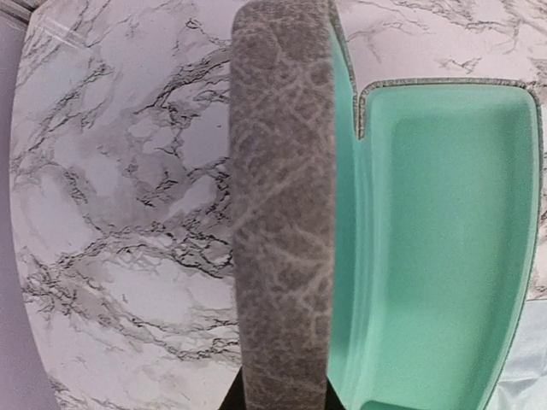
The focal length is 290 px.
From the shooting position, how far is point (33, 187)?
0.216 metres

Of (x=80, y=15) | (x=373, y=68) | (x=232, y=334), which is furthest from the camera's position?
(x=80, y=15)

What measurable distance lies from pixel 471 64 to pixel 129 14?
27.8 cm

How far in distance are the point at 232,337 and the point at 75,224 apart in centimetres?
16.2

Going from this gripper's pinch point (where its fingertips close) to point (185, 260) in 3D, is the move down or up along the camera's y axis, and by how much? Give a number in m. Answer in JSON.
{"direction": "up", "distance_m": 0.020}

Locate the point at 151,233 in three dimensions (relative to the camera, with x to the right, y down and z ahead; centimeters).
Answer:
(-9.0, 1.6, 19.0)

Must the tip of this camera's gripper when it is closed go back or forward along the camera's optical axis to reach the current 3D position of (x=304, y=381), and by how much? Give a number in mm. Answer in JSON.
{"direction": "back", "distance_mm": 39}

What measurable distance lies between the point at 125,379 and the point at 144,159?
0.192m

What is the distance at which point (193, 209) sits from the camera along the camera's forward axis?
0.184 meters

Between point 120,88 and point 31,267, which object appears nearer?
point 120,88

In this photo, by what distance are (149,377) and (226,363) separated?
77 millimetres

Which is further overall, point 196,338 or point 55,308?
point 55,308

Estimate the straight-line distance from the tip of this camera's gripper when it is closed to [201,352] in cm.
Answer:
12.0

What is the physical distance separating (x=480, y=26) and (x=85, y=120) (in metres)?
0.322

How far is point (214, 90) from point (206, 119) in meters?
0.021

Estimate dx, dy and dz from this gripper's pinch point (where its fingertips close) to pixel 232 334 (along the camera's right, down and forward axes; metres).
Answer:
(-0.033, 0.030, 0.089)

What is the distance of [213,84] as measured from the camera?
17.9 centimetres

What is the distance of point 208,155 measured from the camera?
18.1 cm

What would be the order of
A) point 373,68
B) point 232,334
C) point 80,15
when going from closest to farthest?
point 373,68 → point 232,334 → point 80,15

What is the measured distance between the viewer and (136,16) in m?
0.190

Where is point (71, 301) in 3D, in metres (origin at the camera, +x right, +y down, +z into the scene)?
(-0.191, 0.084, 0.210)

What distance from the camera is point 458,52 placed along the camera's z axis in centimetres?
15.0

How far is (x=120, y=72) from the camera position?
193 millimetres

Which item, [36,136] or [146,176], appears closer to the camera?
[146,176]

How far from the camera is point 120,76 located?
0.633 ft

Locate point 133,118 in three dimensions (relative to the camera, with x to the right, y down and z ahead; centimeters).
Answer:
(-10.9, -7.0, 19.1)

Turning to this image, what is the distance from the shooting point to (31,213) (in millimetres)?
218
